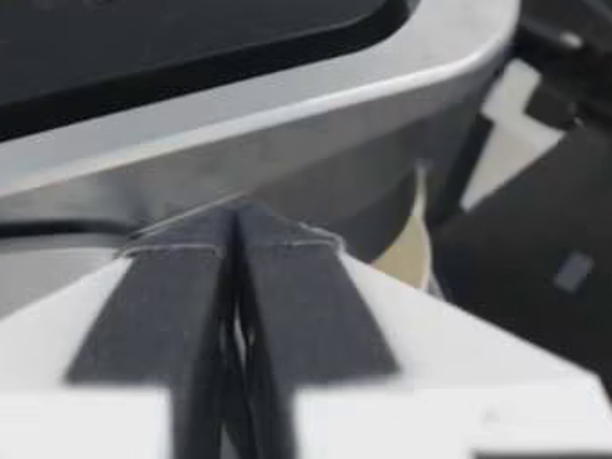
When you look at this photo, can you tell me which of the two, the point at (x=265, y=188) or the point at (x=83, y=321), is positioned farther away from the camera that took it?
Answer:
point at (x=265, y=188)
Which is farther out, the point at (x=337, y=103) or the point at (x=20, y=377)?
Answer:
point at (x=337, y=103)
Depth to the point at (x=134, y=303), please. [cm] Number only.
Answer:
8.8
